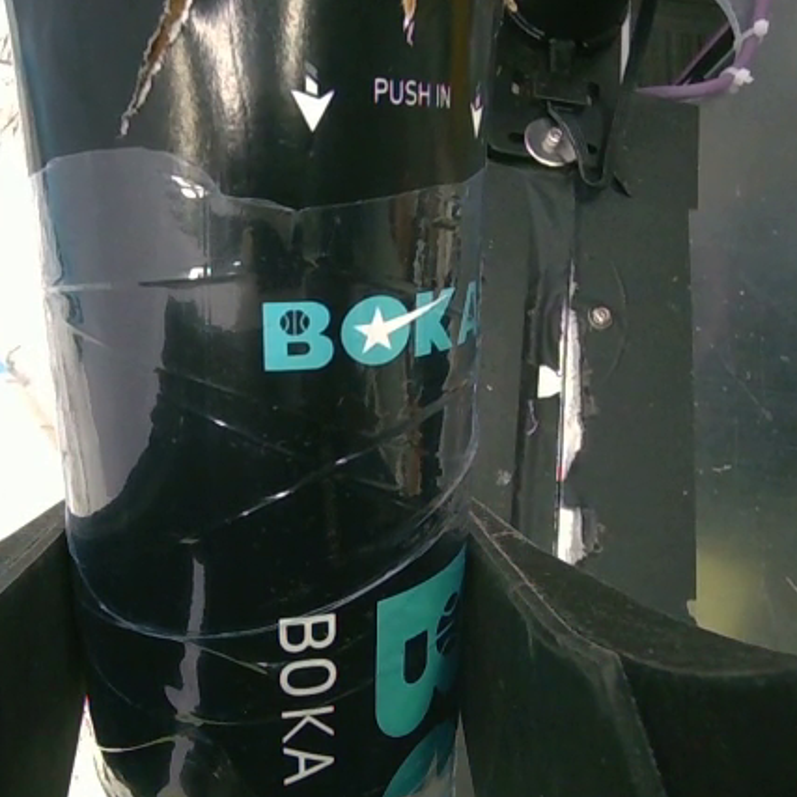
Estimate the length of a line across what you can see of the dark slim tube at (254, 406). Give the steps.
Real span ≈ 5.5 cm
Endpoints: (60, 406), (473, 406)
Span in pixels = 473 - 60 = 413 px
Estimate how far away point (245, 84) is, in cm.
7.3
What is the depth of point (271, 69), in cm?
7.2
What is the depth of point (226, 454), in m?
0.08
